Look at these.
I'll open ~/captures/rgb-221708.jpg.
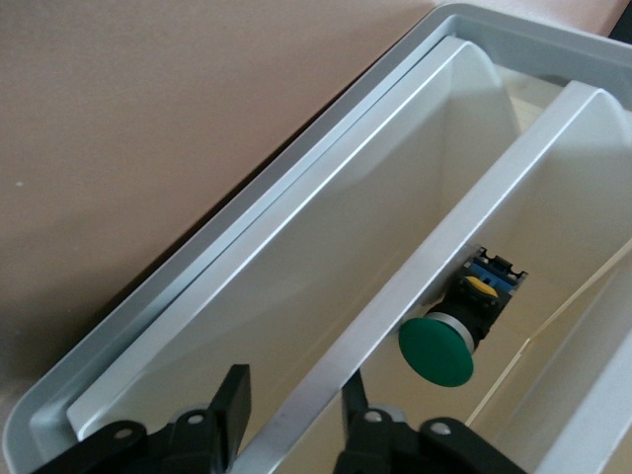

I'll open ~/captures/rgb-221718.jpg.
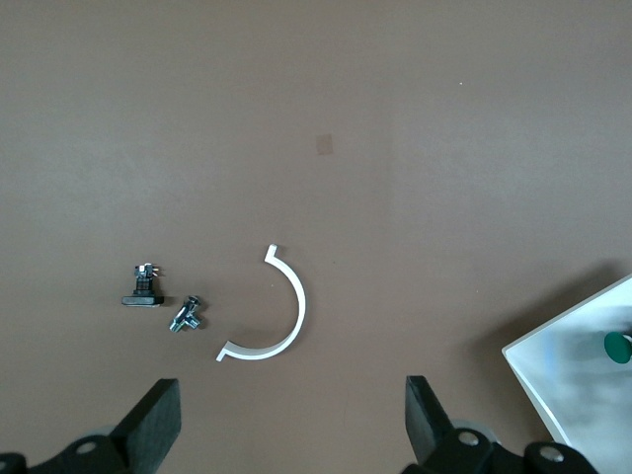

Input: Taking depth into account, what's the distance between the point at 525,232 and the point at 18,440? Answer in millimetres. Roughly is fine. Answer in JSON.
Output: {"value_mm": 861}
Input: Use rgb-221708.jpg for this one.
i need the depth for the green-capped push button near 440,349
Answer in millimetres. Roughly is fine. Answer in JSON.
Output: {"value_mm": 196}
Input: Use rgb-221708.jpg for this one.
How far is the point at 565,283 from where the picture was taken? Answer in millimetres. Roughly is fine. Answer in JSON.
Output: {"value_mm": 280}
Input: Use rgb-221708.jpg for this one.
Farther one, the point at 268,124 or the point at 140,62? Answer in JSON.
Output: {"value": "point at 268,124"}
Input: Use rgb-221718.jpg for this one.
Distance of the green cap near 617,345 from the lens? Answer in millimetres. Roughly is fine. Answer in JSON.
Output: {"value_mm": 490}
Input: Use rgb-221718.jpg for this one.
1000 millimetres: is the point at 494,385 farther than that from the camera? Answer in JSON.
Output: {"value": false}
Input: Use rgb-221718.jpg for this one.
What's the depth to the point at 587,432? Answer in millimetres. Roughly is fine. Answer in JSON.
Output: {"value_mm": 538}
